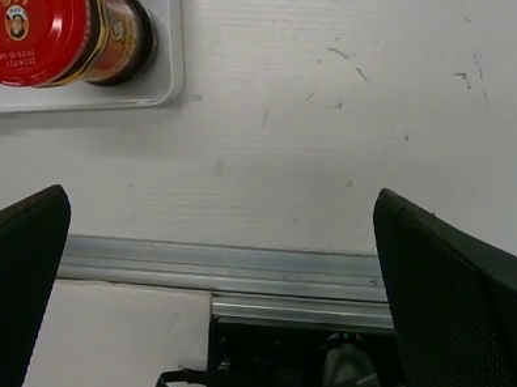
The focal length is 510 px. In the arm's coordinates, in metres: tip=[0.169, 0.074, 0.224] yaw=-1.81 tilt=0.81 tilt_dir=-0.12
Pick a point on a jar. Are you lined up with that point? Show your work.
Jar: pixel (33, 20)
Where the gripper would land if lowered vertically: (269, 140)
Error right in the picture: about -0.097 m
Error up in the picture: about 0.064 m
Picture right, in the arm's axes = (cos(yaw), sin(yaw)) = (cos(-1.81), sin(-1.81)) = (-0.237, -0.972)
Picture up, in the arm's axes = (-sin(yaw), cos(yaw)) = (0.972, -0.237)
Move = error right * picture right + error up * picture up = -0.097 * (-0.237, -0.972) + 0.064 * (0.972, -0.237) = (0.085, 0.079) m
New position = tip + move = (0.169, 0.074) + (0.085, 0.079) = (0.254, 0.153) m
Distance to move = sqrt(0.085^2 + 0.079^2) = 0.116 m
Lined up (within 0.02 m)? 0.116 >= 0.02, so no
